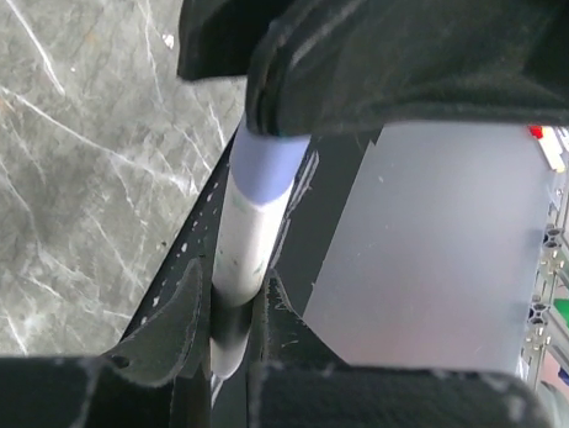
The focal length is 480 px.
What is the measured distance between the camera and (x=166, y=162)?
1.000 feet

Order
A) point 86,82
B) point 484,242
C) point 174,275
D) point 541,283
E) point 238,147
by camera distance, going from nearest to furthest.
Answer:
point 238,147, point 86,82, point 174,275, point 484,242, point 541,283

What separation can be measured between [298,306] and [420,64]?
1.018ft

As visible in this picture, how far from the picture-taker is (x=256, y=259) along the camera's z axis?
4.20 inches

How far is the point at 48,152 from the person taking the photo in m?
0.256

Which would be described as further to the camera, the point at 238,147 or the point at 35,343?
the point at 35,343

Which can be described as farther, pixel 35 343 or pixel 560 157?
pixel 560 157

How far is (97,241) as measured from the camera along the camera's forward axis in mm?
271

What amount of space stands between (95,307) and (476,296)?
17.40 inches

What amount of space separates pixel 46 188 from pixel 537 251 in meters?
0.659

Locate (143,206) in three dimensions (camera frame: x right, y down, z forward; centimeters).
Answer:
(-8.7, -0.5, 29.2)

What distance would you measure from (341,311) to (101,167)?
0.227m

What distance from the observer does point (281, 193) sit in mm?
88

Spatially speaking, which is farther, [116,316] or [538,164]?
[538,164]

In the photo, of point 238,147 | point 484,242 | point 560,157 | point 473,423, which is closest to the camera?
point 473,423

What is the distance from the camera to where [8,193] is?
0.241 meters

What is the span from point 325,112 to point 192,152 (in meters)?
0.265

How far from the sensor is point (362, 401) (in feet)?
0.106

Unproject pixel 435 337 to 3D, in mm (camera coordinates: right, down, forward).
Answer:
(154, 126, 499)

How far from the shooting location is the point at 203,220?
32.0cm

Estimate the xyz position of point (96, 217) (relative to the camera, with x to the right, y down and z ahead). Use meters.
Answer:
(-0.108, 0.002, 0.272)

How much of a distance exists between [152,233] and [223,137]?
3.42 inches

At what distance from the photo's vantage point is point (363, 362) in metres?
0.421
